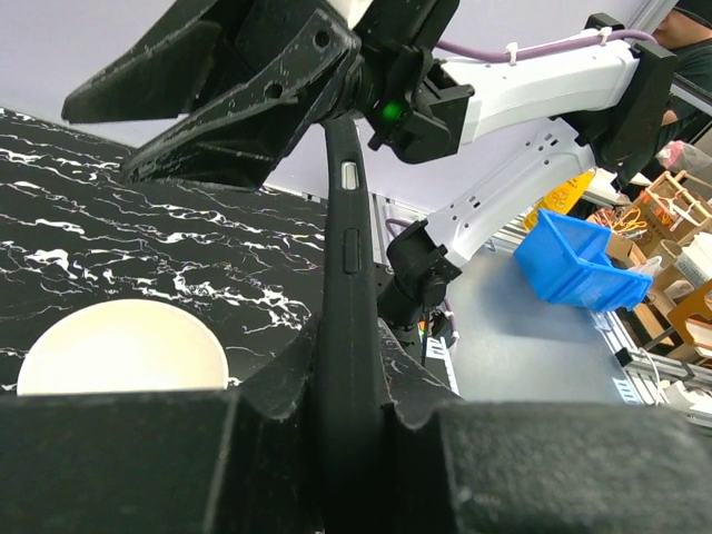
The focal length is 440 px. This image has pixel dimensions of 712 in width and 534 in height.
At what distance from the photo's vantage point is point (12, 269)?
456mm

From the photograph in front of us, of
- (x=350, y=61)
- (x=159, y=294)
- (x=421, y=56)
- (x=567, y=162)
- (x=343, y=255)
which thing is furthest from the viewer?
(x=159, y=294)

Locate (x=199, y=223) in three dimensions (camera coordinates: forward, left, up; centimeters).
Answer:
(61.6, 22.5, 6.8)

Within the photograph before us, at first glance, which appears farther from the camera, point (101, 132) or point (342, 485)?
point (101, 132)

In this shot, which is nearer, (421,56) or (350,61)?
(350,61)

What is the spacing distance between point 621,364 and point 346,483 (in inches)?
34.11

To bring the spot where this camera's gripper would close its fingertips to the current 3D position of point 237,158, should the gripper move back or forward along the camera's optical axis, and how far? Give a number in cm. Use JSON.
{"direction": "forward", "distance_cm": 8.4}

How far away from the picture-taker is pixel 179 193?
0.643 meters

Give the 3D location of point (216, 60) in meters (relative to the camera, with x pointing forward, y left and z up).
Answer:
(0.237, 0.078, 0.116)

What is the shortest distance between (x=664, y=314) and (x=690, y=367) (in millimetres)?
1903

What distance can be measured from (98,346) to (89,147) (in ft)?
1.266

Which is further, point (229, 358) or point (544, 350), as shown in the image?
point (544, 350)

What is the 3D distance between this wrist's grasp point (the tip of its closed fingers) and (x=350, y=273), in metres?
0.054

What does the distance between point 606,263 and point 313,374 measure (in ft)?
3.295

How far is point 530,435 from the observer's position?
0.108ft

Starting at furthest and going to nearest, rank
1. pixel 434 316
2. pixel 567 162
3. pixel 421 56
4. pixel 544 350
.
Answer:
pixel 544 350, pixel 434 316, pixel 567 162, pixel 421 56

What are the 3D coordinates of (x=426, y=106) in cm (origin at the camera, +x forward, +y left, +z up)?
(32.8, -5.2, 12.5)

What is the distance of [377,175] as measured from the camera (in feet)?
2.753

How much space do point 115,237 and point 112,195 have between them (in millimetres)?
84

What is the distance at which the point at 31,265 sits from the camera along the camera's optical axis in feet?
1.537

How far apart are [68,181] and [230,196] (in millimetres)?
216

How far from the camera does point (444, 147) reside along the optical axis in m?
0.351

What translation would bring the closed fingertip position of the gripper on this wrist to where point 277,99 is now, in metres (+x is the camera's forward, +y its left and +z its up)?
(0.057, 0.036, 0.101)

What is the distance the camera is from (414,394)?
82 millimetres

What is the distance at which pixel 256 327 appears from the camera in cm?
52.9

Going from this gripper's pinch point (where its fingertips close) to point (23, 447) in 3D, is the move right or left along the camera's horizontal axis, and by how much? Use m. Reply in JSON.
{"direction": "left", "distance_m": 0.022}

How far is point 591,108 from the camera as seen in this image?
1.367 feet
